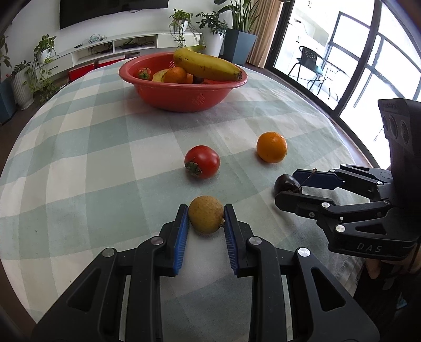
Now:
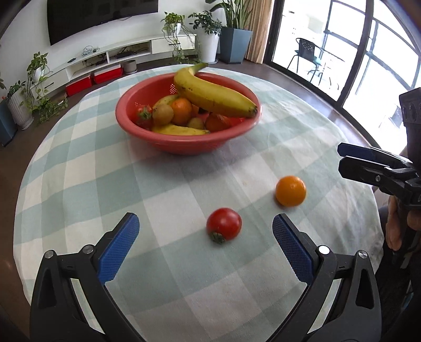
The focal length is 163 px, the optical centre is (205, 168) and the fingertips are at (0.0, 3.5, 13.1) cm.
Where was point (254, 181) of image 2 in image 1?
[237, 139]
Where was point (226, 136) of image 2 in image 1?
[211, 86]
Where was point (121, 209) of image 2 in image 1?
[107, 148]
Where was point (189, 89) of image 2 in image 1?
[185, 59]
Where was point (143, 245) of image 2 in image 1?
[120, 179]
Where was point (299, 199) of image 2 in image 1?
[279, 154]
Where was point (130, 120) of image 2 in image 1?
[131, 75]
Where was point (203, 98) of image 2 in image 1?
[196, 64]
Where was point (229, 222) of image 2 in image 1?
[207, 157]
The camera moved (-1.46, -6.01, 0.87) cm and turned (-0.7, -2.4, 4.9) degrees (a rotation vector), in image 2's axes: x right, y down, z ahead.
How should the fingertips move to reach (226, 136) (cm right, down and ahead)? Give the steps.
Match in image 1: (211, 86)
Lens distortion: too large to triangulate
Depth by eye ~ 15.0 cm
Right of the camera = (x - centre x) * depth / focal length = (226 - 205) * 15.0 / 163 = 1.9 cm
Down from the camera = (y - centre y) * depth / focal length = (136 - 168) * 15.0 / 163 = -2.9 cm
Offset = (right, down, depth) - fingertips = (1.9, -2.9, 15.0) - (0.0, 3.5, 13.1) = (1.9, -6.4, 1.9) cm
Would the fingertips close on that exact spot? no
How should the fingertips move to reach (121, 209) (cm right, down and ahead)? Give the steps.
Match in image 1: (107, 148)
Lens distortion: too large to triangulate
Depth by eye ~ 15.6 cm
Right of the camera ~ -9.1 cm
Down from the camera ~ 4.4 cm
Offset = (right, down, depth) - fingertips = (-9.1, 4.4, 15.6) - (0.0, 3.5, 13.1) = (-9.1, 0.9, 2.5) cm
Would the fingertips close on that exact spot? no
